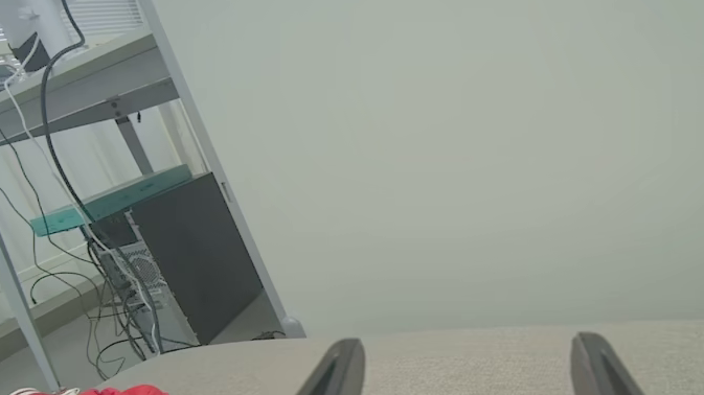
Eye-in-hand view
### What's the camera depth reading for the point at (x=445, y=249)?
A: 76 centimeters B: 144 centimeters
A: 76 centimeters

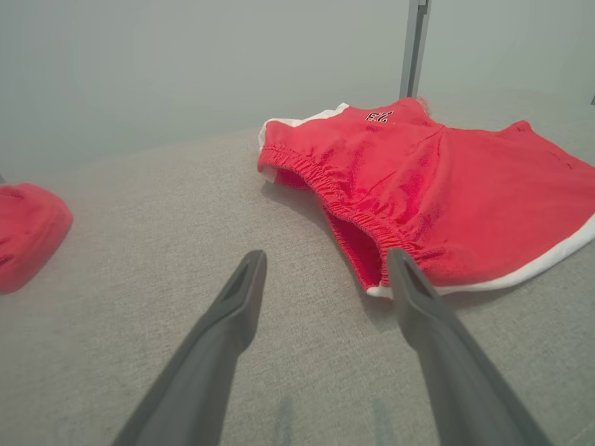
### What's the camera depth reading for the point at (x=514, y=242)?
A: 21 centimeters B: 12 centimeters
A: 21 centimeters

